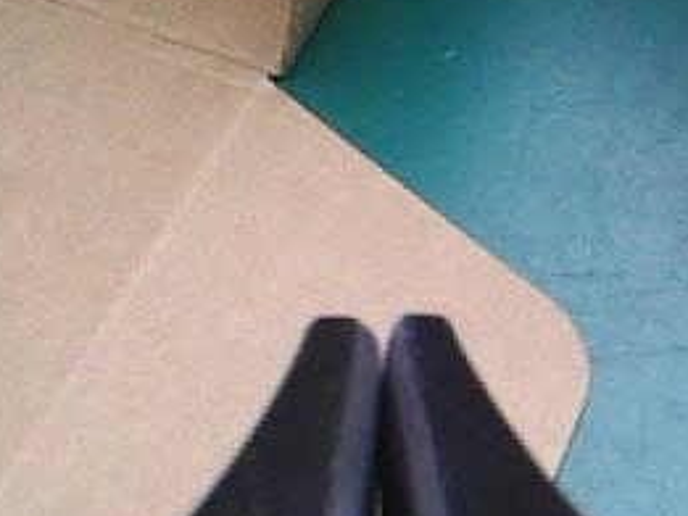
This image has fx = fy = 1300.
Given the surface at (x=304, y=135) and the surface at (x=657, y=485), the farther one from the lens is the surface at (x=304, y=135).
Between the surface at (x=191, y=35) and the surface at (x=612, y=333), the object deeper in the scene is the surface at (x=191, y=35).
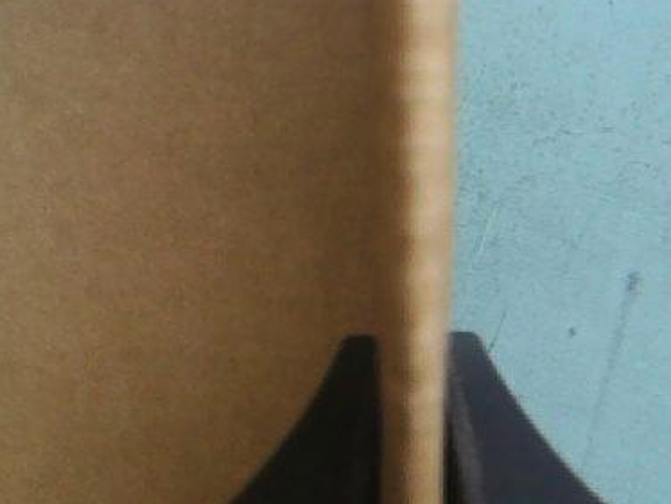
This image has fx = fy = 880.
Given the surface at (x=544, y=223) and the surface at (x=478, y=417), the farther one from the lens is the surface at (x=544, y=223).
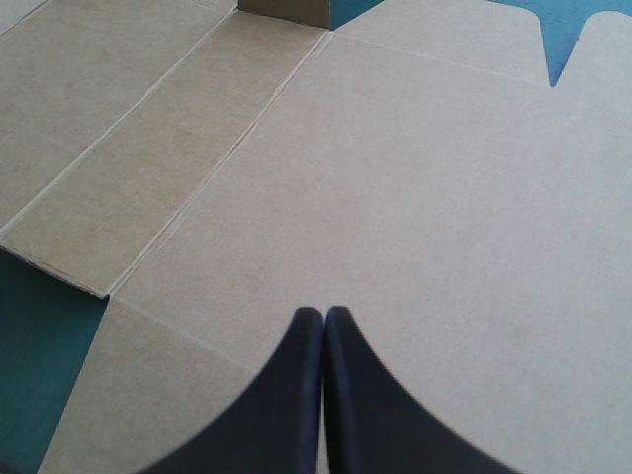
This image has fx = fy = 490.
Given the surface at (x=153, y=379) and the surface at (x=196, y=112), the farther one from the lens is the surface at (x=196, y=112).
